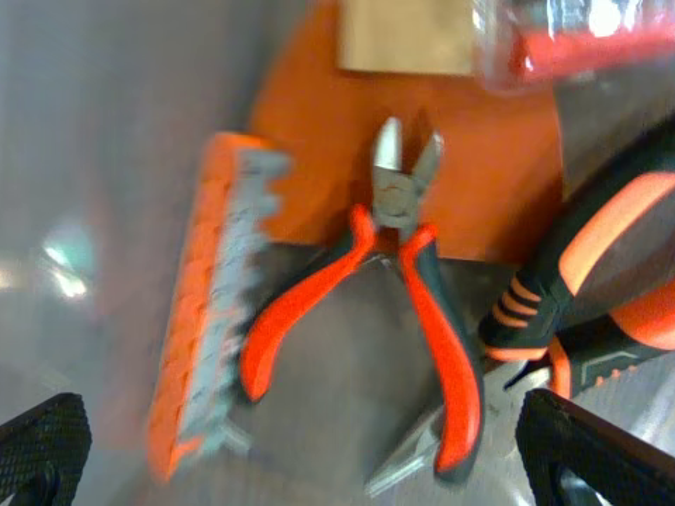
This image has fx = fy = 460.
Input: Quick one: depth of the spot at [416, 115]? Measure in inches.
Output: 5.2 inches.
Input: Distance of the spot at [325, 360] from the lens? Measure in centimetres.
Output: 17.2 centimetres.
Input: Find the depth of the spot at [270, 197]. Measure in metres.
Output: 0.147 metres.
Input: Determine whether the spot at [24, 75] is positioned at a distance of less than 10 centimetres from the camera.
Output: Nope.
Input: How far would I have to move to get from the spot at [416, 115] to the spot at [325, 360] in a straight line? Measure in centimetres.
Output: 9.3 centimetres.
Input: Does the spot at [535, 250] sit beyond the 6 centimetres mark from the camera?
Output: Yep.
